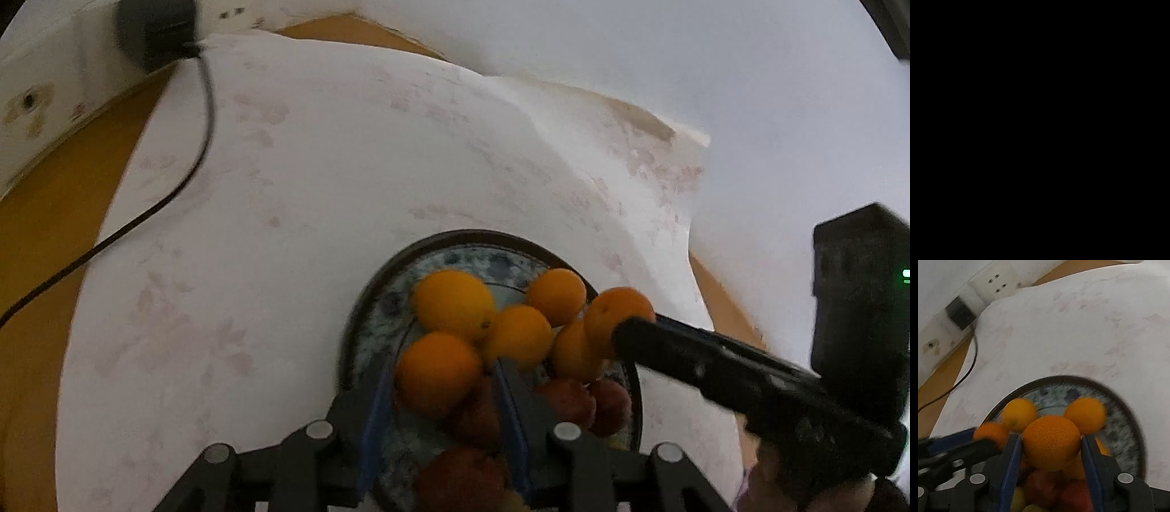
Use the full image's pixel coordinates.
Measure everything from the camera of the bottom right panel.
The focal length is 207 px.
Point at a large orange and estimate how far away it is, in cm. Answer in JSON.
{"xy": [1052, 443], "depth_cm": 11.2}
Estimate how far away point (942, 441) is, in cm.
17.3
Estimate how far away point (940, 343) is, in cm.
38.4
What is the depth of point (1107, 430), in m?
0.166
